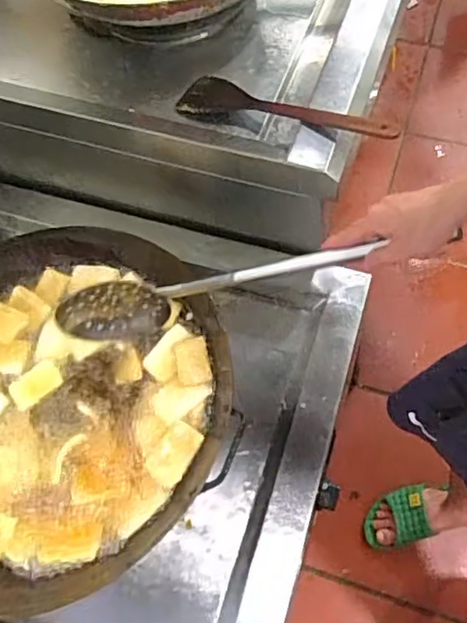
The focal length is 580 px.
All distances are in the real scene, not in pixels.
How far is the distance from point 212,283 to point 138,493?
298 mm

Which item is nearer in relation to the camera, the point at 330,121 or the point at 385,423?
the point at 330,121

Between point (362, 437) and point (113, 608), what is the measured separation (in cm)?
72.4

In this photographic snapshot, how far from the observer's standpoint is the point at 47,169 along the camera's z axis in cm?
109.9

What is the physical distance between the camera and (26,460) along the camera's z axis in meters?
0.87

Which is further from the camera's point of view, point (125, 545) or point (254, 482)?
point (254, 482)

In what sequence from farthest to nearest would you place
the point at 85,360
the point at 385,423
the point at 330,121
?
the point at 385,423
the point at 85,360
the point at 330,121

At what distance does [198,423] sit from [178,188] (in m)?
0.40

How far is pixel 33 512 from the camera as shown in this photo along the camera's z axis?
2.764 ft

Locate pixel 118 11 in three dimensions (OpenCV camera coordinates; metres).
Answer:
(-0.164, -0.442, 0.814)

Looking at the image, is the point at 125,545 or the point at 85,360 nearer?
the point at 125,545

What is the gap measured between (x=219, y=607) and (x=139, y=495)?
0.19 m

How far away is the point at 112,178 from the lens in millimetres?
1051

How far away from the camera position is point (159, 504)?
0.82 m

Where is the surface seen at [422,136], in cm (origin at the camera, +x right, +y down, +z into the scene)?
(60.0, -55.7, 170.7)

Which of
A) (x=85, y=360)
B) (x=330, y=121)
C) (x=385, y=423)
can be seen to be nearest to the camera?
(x=330, y=121)

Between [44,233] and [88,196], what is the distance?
0.25 metres

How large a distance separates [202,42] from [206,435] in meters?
0.64

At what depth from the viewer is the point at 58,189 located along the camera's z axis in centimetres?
115.1

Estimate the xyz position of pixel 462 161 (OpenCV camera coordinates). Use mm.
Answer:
(725, -478, 1696)

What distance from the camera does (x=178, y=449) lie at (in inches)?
32.76

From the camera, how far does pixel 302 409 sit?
92.5 cm

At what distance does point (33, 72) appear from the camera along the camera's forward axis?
109.8 cm
